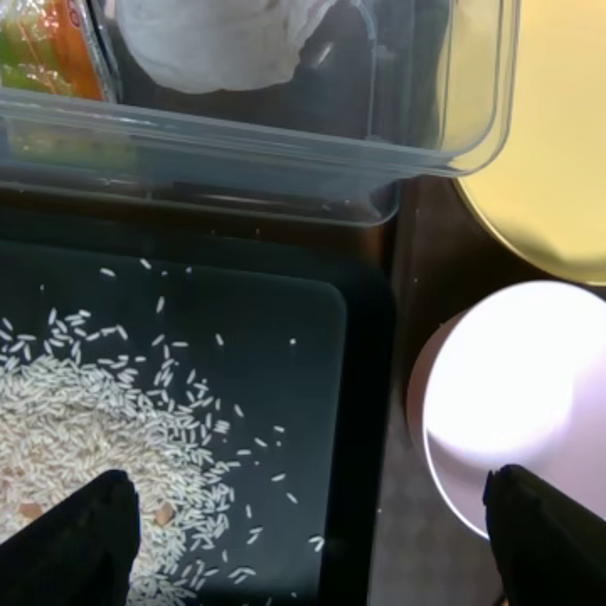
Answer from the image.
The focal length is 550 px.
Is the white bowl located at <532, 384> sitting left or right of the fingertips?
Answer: right
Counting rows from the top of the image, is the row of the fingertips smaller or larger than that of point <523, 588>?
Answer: smaller
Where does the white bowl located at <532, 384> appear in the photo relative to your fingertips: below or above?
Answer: above
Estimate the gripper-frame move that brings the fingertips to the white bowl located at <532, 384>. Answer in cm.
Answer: right 11.9 cm / down 9.3 cm / forward 16.9 cm
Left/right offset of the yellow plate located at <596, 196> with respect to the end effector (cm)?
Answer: right 16.2 cm
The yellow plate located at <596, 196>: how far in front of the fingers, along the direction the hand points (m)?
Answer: 0.230 m
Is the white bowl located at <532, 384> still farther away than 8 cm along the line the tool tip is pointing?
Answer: yes
